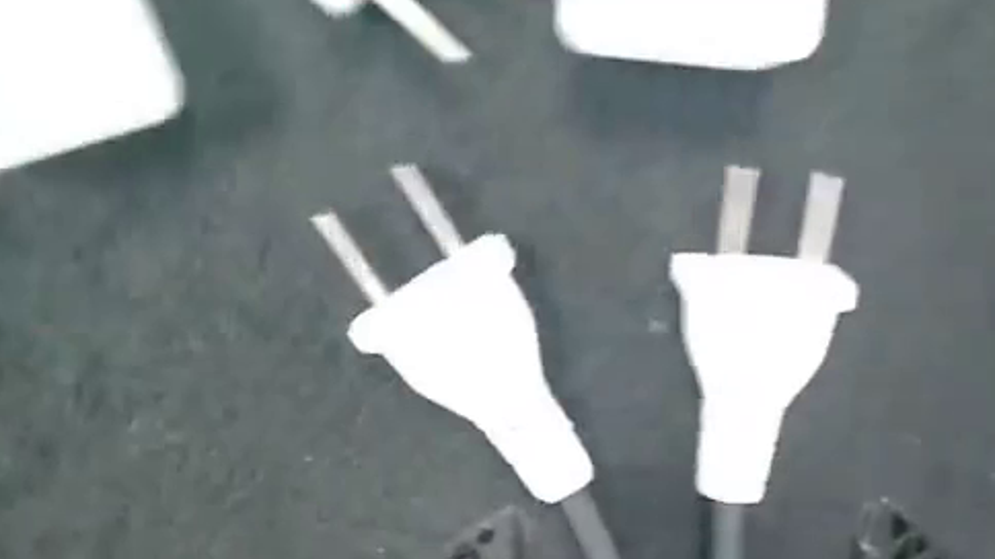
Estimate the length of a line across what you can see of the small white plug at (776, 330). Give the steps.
Physical size ≈ 2.4 cm
Opposite edges: (686, 342), (835, 323)
Apparent size = √((835 - 686)² + (342 - 323)²) = 150 px
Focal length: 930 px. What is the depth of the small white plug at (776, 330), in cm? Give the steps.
Depth = focal length · physical size / apparent size = 930 · 2.4 / 150 = 14.9 cm
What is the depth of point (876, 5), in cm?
13.4
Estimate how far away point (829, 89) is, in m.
0.136
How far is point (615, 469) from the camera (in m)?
0.151
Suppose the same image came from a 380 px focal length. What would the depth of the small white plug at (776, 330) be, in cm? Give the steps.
Depth = focal length · physical size / apparent size = 380 · 2.4 / 150 = 6.1 cm
